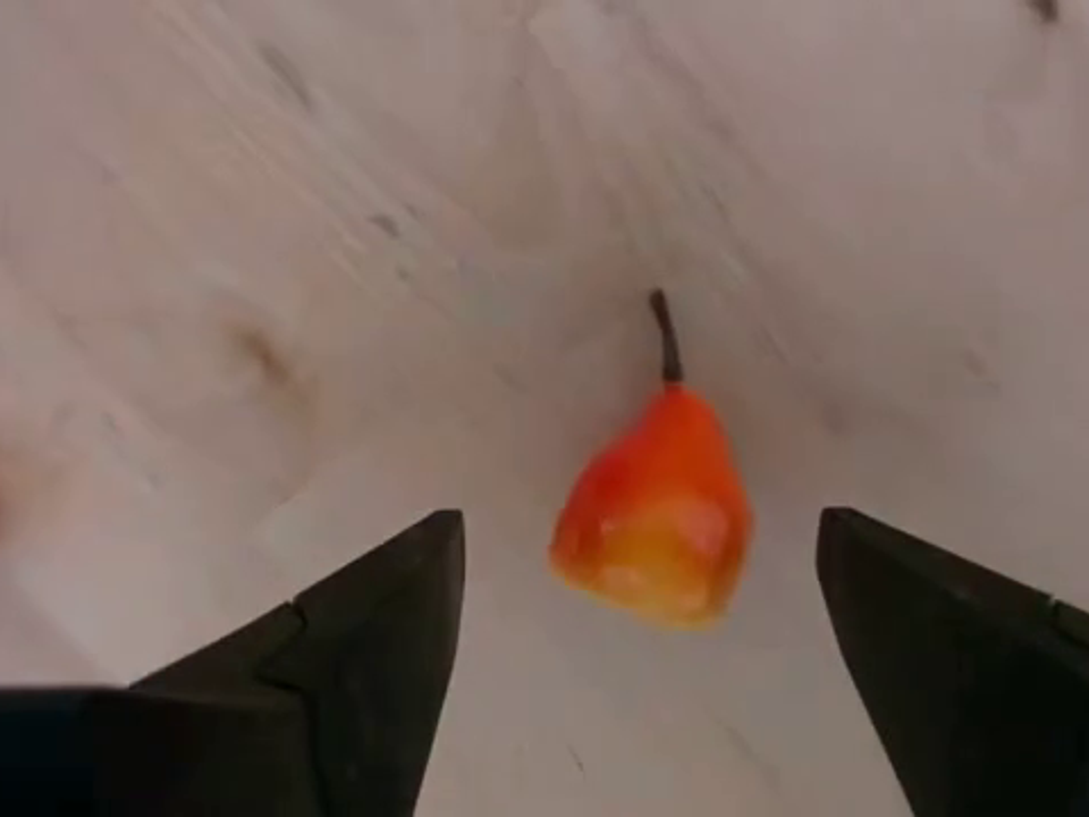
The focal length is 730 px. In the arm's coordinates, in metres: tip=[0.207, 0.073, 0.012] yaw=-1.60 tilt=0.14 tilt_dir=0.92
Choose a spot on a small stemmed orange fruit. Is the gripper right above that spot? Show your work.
Small stemmed orange fruit: pixel (652, 529)
Where the gripper would land: (640, 522)
Gap right in the image: about 0.002 m
Gap up in the image: about -0.001 m
Image right, in the arm's axes = (cos(yaw), sin(yaw)) = (cos(-1.60), sin(-1.60)) = (-0.029, -1.000)
Image up, in the arm's axes = (-sin(yaw), cos(yaw)) = (1.000, -0.029)
Move = gap right * image right + gap up * image up = 0.002 * (-0.029, -1.000) + (-0.001) * (1.000, -0.029) = (-0.001, -0.002) m
New position = tip + move = (0.207, 0.073) + (-0.001, -0.002) = (0.206, 0.071) m
Length of the move = sqrt((-0.001)^2 + (-0.002)^2) = 0.002 m
Lined up (within 0.02 m)? 0.002 < 0.02, so yes
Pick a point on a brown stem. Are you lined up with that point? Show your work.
Brown stem: pixel (672, 375)
Where the gripper would land: (640, 522)
Gap right in the image: about 0.004 m
Gap up in the image: about 0.019 m
Image right, in the arm's axes = (cos(yaw), sin(yaw)) = (cos(-1.60), sin(-1.60)) = (-0.029, -1.000)
Image up, in the arm's axes = (-sin(yaw), cos(yaw)) = (1.000, -0.029)
Move = gap right * image right + gap up * image up = 0.004 * (-0.029, -1.000) + 0.019 * (1.000, -0.029) = (0.019, -0.005) m
New position = tip + move = (0.207, 0.073) + (0.019, -0.005) = (0.226, 0.068) m
Length of the move = sqrt(0.019^2 + (-0.005)^2) = 0.01965 m
Lined up (within 0.02 m)? 0.01965 < 0.02, so yes
